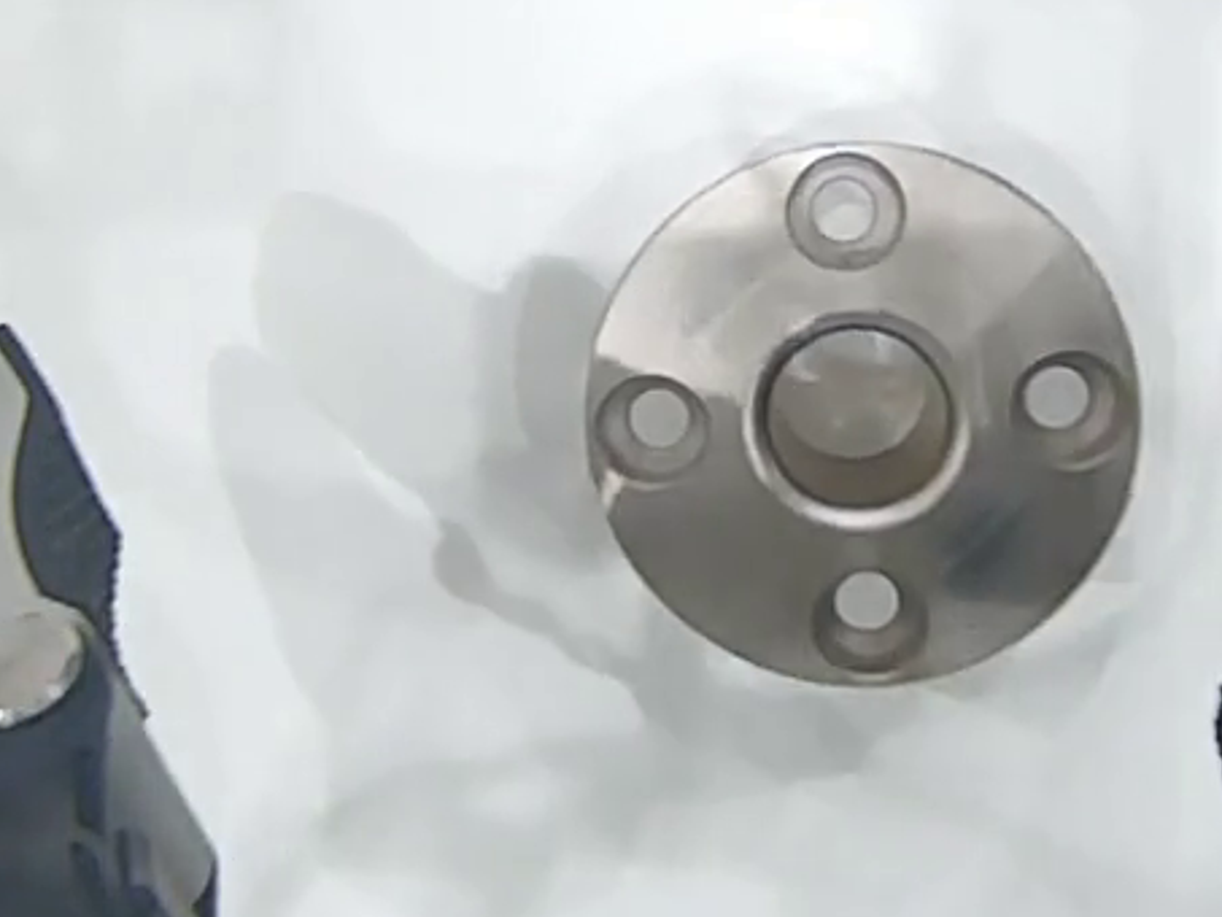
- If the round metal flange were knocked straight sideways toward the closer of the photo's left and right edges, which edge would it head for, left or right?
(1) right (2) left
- 1
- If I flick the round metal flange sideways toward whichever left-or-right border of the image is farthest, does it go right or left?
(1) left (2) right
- 1
